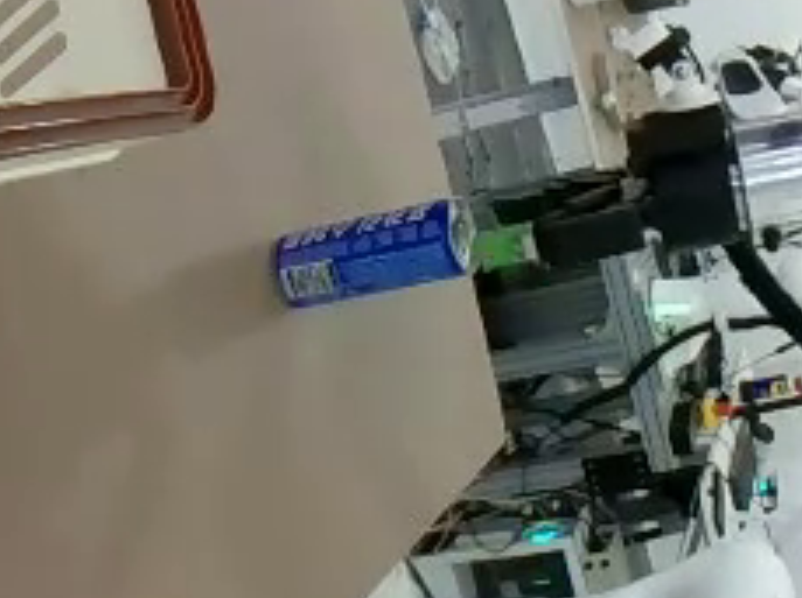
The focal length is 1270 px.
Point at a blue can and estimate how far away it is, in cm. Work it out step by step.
Location: (411, 246)
Edge pixels: (279, 272), (471, 233)
Size in pixels = √((471 - 279)² + (272 - 233)²) = 196 px
Real size ≈ 13.2 cm
Distance = focal length × real size / size in pixels = 1270 × 13.2 / 196 = 85.5 cm
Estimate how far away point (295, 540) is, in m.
0.83
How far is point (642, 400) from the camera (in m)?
2.67
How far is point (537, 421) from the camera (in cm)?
288.2
